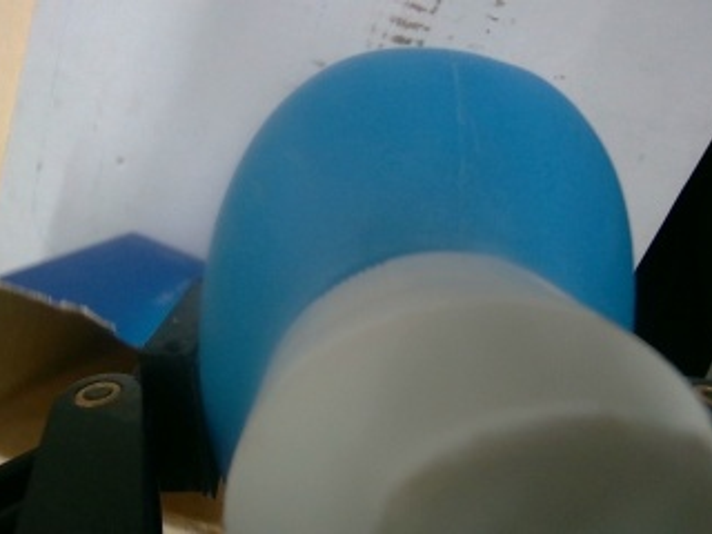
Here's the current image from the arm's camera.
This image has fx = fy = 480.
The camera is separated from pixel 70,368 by 34.7 cm.
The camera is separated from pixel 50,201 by 38.1 cm.
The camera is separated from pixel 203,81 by 35.9 cm.
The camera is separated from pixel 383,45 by 35.3 cm.
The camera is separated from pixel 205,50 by 35.3 cm.
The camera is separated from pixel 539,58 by 35.5 cm.
